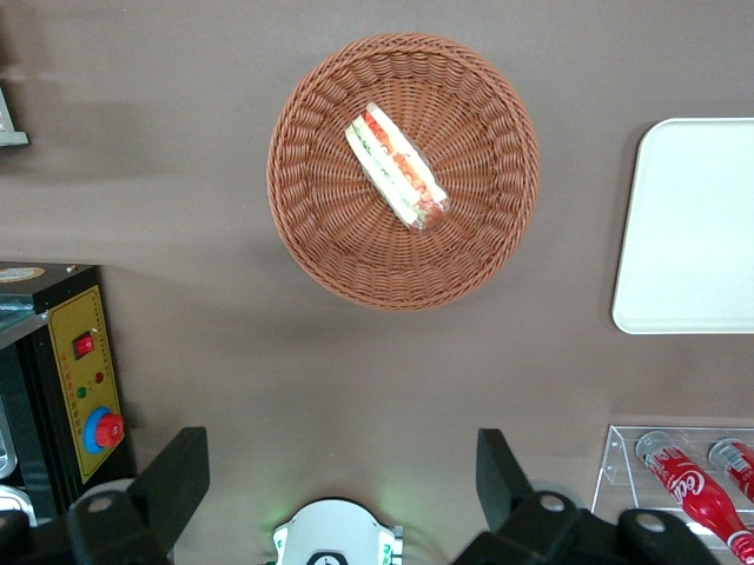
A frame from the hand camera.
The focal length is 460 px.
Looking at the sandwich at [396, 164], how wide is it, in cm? 5.4 cm
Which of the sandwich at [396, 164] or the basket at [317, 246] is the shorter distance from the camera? the sandwich
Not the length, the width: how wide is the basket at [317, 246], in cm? 29.0 cm
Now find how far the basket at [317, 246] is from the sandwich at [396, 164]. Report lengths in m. 0.148 m
